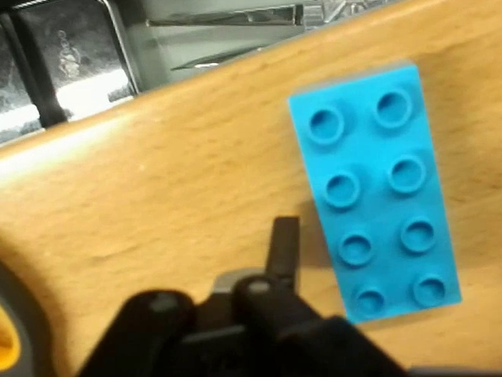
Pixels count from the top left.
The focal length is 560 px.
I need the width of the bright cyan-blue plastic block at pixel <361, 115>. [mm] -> 34 millimeters
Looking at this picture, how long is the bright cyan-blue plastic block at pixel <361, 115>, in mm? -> 67 millimeters
